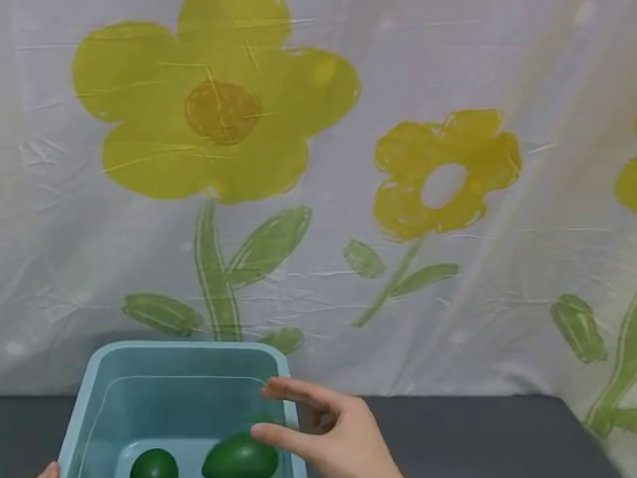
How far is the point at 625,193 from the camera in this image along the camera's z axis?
2.413 feet

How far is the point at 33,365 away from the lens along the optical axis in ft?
2.35

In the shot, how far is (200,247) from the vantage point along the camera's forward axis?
64.5cm

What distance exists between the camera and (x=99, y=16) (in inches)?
18.66

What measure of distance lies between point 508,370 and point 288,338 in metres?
0.37

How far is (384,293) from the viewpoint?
2.433ft

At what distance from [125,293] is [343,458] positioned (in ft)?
1.18

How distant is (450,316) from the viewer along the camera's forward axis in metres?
0.80

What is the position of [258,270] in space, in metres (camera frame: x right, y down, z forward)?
(-0.076, 0.044, 0.694)

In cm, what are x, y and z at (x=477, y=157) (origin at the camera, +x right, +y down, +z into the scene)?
(17.6, -10.0, 65.4)

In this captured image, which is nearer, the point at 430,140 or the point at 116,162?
the point at 116,162

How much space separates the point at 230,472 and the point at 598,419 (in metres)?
0.58

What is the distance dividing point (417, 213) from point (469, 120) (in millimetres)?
127

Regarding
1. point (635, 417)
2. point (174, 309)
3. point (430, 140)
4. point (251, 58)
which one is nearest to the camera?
point (251, 58)

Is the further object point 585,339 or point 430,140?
point 585,339

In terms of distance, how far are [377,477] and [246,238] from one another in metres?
0.34

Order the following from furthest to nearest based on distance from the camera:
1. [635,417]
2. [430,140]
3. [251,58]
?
[635,417] > [430,140] > [251,58]

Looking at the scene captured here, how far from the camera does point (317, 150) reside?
0.61 m

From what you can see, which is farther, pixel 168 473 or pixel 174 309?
pixel 174 309

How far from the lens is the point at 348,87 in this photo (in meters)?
0.57

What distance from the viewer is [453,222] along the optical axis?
0.71 meters

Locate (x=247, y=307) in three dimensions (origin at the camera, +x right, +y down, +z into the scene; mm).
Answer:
(-95, 102, 726)

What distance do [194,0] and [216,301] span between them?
15.31 inches
